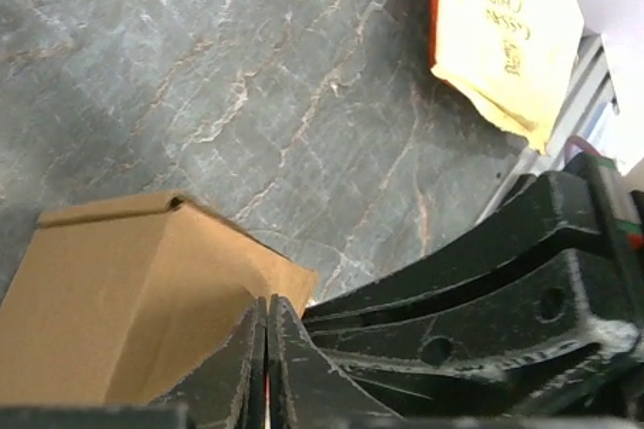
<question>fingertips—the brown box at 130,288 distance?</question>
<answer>about 3.6 centimeters</answer>
